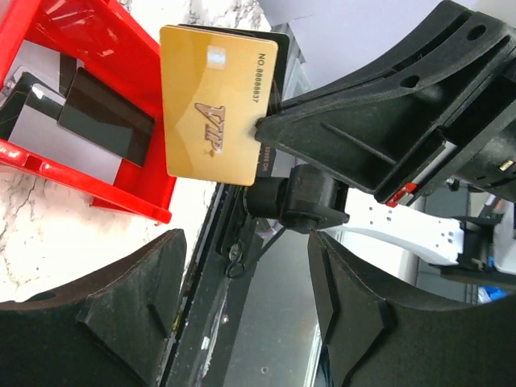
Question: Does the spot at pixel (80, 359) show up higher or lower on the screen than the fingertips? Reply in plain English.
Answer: In the photo, the spot at pixel (80, 359) appears lower than the fingertips.

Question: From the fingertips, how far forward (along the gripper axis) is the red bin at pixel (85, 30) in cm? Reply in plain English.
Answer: The along-axis distance from the fingertips to the red bin at pixel (85, 30) works out to 14.5 cm.

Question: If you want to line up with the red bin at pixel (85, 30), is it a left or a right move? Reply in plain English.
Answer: With the gripper as reference, the red bin at pixel (85, 30) sits to the left.

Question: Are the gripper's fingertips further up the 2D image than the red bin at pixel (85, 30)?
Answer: No.

